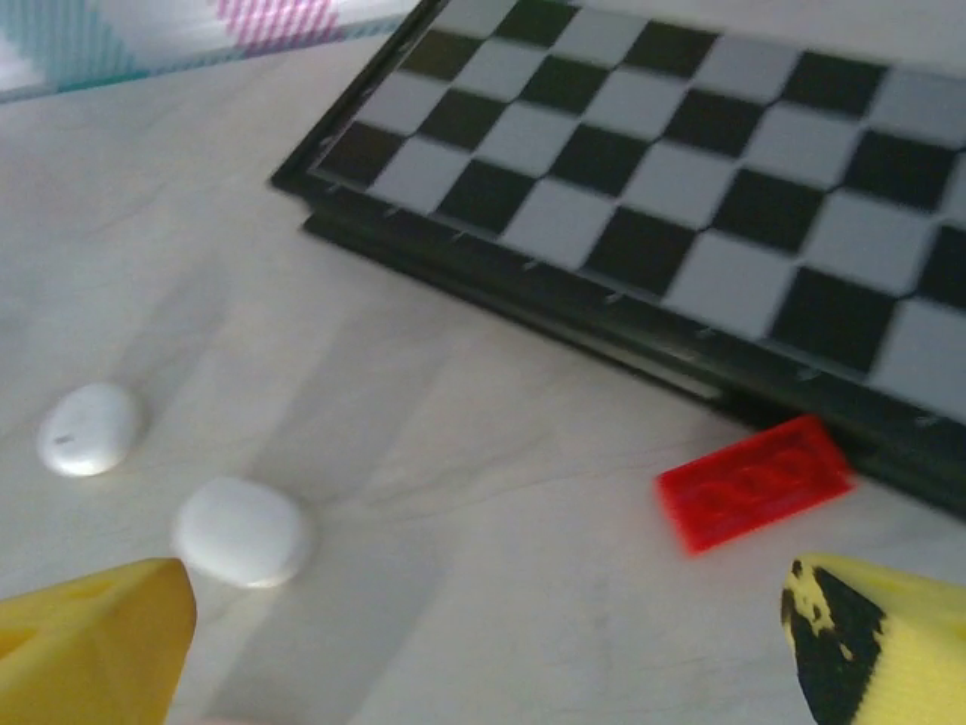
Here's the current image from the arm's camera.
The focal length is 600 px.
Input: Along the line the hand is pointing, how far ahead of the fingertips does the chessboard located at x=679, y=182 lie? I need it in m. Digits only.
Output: 0.209
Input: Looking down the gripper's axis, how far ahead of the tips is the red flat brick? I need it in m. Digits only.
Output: 0.114
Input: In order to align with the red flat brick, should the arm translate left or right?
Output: right
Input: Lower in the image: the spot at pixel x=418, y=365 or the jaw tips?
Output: the jaw tips
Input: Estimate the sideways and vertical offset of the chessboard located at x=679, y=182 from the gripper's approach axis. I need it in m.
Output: right: 0.090 and up: 0.029
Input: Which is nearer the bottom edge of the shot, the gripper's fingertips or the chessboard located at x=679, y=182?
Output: the gripper's fingertips
